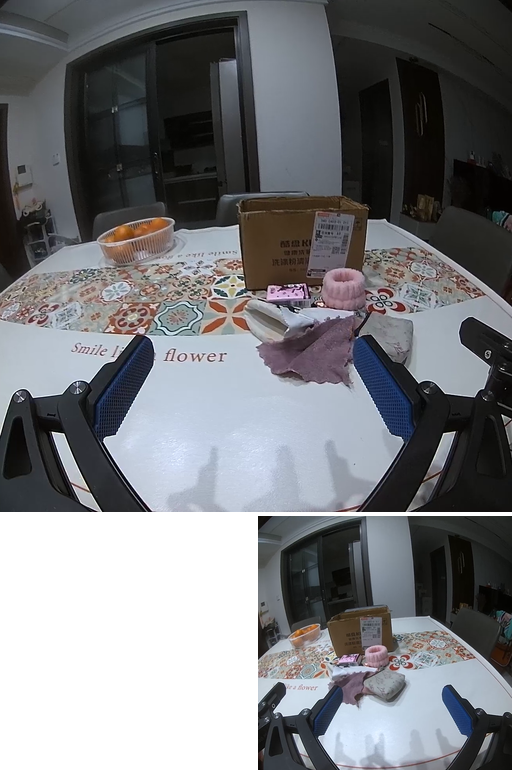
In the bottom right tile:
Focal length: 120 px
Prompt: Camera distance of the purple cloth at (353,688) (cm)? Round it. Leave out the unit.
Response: 29

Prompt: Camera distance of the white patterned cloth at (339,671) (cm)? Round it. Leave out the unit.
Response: 31

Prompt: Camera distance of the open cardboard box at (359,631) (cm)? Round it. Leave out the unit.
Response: 41

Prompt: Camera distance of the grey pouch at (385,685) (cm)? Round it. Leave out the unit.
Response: 27

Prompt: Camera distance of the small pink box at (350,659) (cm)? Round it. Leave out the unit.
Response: 39

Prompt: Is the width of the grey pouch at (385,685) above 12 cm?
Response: no

